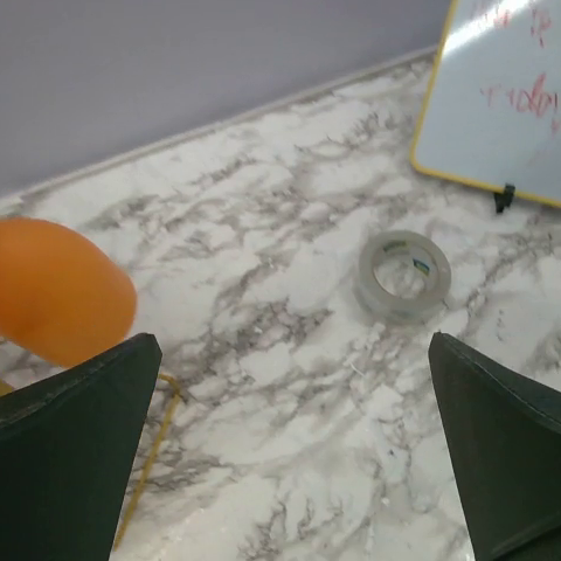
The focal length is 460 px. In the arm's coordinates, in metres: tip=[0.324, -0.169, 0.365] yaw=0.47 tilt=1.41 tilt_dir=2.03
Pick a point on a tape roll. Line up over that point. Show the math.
Tape roll: pixel (385, 246)
Where the gripper would land: (273, 485)
Error right in the image: about 0.120 m
Error up in the image: about 0.262 m
Image right, in the arm's axes = (cos(yaw), sin(yaw)) = (cos(0.47), sin(0.47)) = (0.892, 0.453)
Image up, in the arm's axes = (-sin(yaw), cos(yaw)) = (-0.453, 0.892)
Move = error right * image right + error up * image up = 0.120 * (0.892, 0.453) + 0.262 * (-0.453, 0.892) = (-0.012, 0.288) m
New position = tip + move = (0.324, -0.169) + (-0.012, 0.288) = (0.312, 0.119) m
Distance to move = sqrt((-0.012)^2 + 0.288^2) = 0.288 m
Lined up before the move (within 0.02 m)? 0.288 >= 0.02, so no
